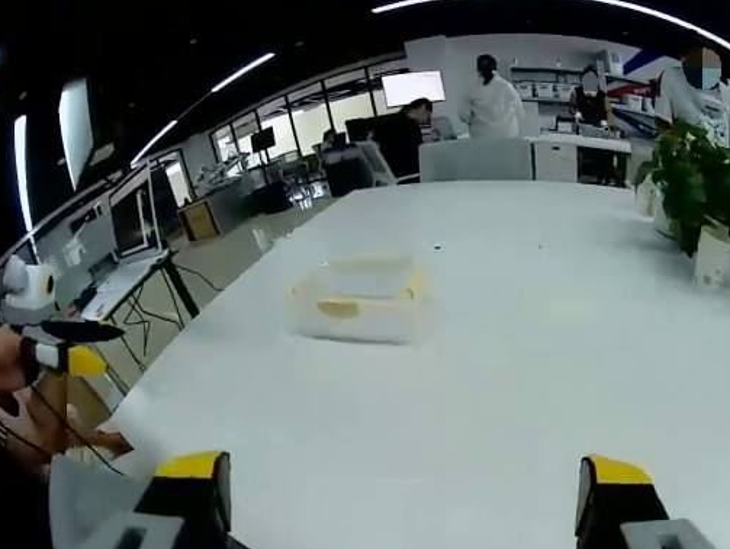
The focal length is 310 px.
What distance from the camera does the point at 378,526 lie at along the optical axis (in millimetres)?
195

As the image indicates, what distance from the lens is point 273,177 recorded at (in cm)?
539.7

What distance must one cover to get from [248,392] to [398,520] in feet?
0.889

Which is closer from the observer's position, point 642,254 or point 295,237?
point 642,254

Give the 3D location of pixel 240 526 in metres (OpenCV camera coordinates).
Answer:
(-0.137, 0.244, 0.210)

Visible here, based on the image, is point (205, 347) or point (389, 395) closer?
point (389, 395)

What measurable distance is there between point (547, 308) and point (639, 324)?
0.146m

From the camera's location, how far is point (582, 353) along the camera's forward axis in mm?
292

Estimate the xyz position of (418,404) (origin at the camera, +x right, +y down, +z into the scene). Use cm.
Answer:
(5.6, 13.9, 30.4)

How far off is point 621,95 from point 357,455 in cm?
558.6

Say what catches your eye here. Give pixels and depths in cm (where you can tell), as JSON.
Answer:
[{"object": "table", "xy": [517, 433], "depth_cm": 23.7}, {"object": "potted plant", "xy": [726, 201]}]

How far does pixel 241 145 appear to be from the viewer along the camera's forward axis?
575.4cm

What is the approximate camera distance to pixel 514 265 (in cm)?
49.9

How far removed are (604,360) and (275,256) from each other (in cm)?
78.4

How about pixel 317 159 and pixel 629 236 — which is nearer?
pixel 629 236

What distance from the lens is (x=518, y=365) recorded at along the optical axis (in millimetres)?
310

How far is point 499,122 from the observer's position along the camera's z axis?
1939 mm

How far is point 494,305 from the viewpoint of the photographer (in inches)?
16.41
